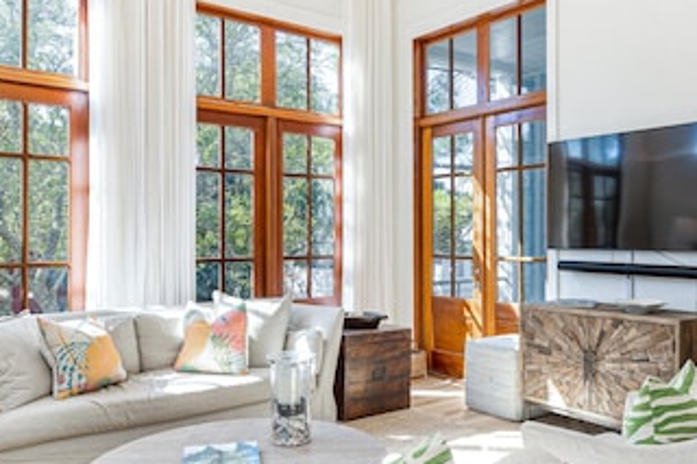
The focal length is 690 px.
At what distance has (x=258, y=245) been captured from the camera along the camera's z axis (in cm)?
573

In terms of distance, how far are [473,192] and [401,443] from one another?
2.40 metres

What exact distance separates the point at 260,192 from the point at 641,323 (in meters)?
3.23

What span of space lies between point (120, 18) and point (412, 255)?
3033 millimetres

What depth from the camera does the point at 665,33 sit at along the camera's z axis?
4.13m

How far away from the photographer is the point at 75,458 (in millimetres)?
3550

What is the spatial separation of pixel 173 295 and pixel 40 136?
1365 millimetres

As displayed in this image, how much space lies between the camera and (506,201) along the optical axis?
541 cm

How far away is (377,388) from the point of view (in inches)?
188

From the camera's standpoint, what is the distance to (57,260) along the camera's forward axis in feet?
15.9

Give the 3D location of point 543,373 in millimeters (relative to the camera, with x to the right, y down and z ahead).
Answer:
(1261, 912, 4302)

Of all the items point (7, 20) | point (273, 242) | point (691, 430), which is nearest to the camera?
point (691, 430)

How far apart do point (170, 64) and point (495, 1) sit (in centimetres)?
251

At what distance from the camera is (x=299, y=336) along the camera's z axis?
4.44m

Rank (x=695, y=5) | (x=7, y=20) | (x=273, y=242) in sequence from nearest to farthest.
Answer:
(x=695, y=5), (x=7, y=20), (x=273, y=242)

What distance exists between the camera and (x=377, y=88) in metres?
6.20

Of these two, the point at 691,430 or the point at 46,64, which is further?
the point at 46,64

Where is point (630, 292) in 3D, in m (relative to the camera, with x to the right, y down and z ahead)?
(1.86, 0.40, 4.34)

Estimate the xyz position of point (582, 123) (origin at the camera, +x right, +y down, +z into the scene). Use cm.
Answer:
(163, -76, 464)

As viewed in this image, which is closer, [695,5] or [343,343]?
[695,5]

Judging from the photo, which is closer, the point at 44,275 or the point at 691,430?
the point at 691,430

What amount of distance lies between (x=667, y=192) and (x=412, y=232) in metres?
2.63

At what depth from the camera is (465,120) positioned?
227 inches
